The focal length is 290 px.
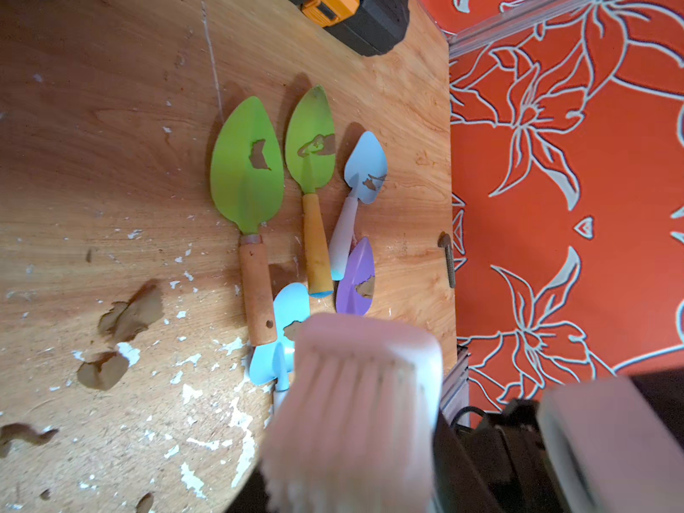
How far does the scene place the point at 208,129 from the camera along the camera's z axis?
0.785 feet

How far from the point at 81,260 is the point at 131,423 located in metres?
0.106

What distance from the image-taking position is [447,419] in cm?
8.2

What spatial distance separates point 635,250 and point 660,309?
0.366 ft

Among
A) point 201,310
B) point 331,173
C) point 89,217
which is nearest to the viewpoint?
point 89,217

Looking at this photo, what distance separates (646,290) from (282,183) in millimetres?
696

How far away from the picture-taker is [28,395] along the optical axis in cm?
17.0

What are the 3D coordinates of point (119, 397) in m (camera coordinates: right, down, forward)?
(-0.145, 0.086, 0.199)

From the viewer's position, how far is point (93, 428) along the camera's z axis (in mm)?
190

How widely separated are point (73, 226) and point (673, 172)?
0.821 metres

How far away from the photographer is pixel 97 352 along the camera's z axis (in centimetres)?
19.1

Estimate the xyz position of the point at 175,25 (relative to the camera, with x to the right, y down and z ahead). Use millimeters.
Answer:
(-125, -163, 219)

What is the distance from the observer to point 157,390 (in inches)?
8.48

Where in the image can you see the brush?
(356, 399)

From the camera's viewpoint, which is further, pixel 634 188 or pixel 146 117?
pixel 634 188

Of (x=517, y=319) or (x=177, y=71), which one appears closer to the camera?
(x=177, y=71)

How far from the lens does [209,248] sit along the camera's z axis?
241 millimetres

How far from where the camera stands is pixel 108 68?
0.191 m
